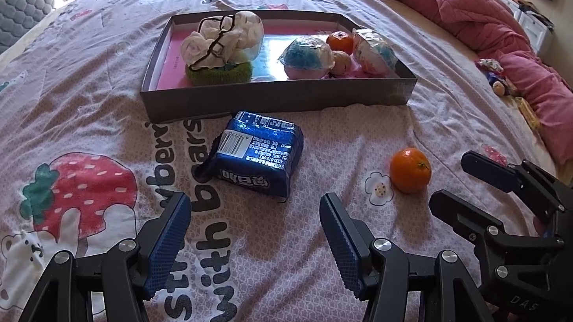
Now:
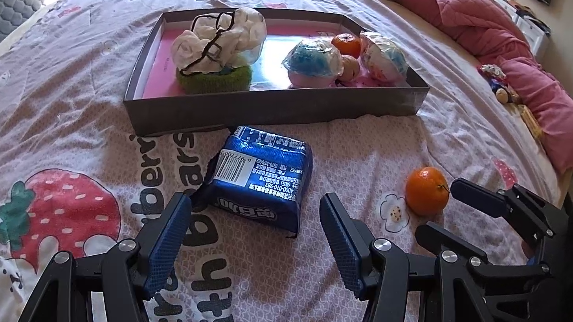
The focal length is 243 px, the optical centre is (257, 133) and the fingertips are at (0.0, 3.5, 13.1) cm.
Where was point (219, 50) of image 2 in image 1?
[222, 48]
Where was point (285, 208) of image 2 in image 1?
[276, 176]
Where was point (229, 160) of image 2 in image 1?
[230, 138]
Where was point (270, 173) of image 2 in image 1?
[264, 148]
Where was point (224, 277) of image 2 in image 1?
[225, 238]
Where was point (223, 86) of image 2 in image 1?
[226, 80]
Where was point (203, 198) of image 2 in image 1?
[208, 171]
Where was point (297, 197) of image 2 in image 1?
[286, 167]
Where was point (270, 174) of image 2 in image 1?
[264, 148]
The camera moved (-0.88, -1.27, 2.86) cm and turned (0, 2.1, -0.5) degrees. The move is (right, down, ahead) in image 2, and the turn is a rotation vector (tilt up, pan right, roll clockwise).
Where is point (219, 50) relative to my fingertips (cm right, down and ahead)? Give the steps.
Same point in image 1: (222, 48)
Lens distortion: small
With the camera's turn undone = (222, 48) rotated by (0, -2.1, 0.5) degrees = (214, 47)
Disparity in x = 214 - 219 = -5 px, too small to triangulate
Estimated depth ~ 15.8 cm
Right of the camera ~ -2.6 cm
Down from the camera ~ -5.7 cm
From the fingertips = (right, down, depth) - fingertips = (-2.6, -5.7, 15.8) - (0.0, 3.5, 13.1) = (-2.6, -9.2, 2.7) cm
Is that point where the fingertips would close? no
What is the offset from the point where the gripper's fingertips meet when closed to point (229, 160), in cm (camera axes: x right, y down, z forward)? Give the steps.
Same point in image 1: (230, 138)
Lens distortion: small
With the camera's turn undone = (230, 138) rotated by (0, -2.1, 0.5) degrees = (221, 138)
Disparity in y = 138 - 160 = -22 px
Pixels from centre = 138 - 133 = 5 px
Depth = (focal length * move down - pixels from centre * move ahead) / disparity = (243 * (-1.27) - 5 * 2.86) / (-22) = (-308.61 - 14.3) / (-22) = -322.91 / (-22) = 14.7 cm
Right of the camera = (x - centre x) * depth / focal length = (229 - 257) * 14.7 / 243 = -1.7 cm
Down from the camera = (y - centre y) * depth / focal length = (160 - 133) * 14.7 / 243 = 1.6 cm
From the fingertips = (right, down, depth) - fingertips = (-1.7, 1.6, 14.7) - (0.0, 3.5, 13.1) = (-1.7, -1.9, 1.6) cm
Is that point where the fingertips would close? no
